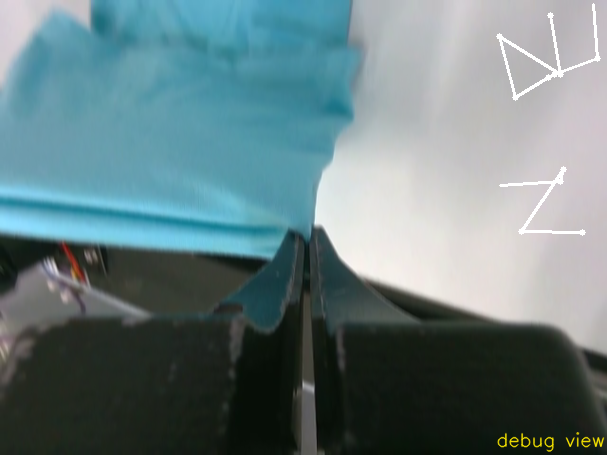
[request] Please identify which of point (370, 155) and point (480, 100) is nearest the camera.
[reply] point (480, 100)
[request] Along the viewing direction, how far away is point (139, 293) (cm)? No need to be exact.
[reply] 43 centimeters
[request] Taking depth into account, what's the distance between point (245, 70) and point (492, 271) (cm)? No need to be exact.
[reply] 23 centimeters
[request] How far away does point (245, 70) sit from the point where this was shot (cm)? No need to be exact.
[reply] 26 centimeters
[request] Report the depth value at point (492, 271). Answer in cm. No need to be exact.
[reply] 26 centimeters
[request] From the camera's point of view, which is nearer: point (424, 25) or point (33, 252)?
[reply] point (424, 25)
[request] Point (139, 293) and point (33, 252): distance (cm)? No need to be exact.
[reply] 15 centimeters
